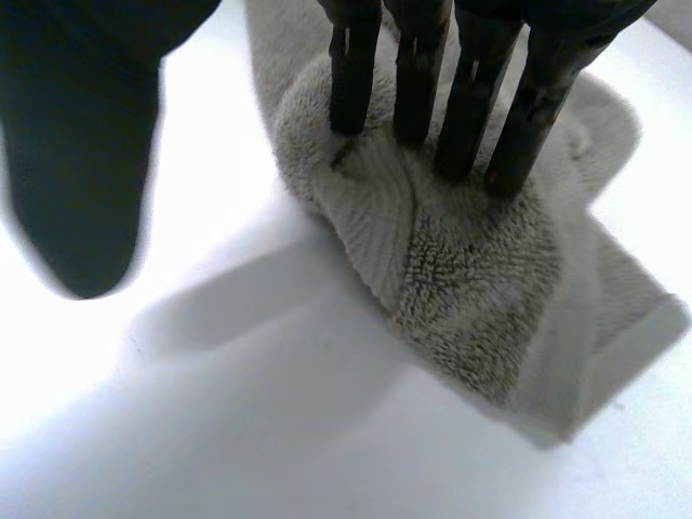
Is distance camera to the surface at <675, 124> smaller than 20 centimetres?
no
Work out how far the surface at <340, 410> is from the camera's viewpoint. Reply in plain English.
About 15.2 centimetres from the camera.
Give the 3D distance separating the surface at <673, 20> and the surface at <340, 410>. Reply in plain English.
About 67.4 centimetres.
In the actual world, the surface at <188, 467> is how far from the surface at <662, 118>? Reply in plain English.
Just about 47.4 centimetres.
Estimate how far from the lens the surface at <188, 467> is. Reply in plain English.
Around 14.0 centimetres.
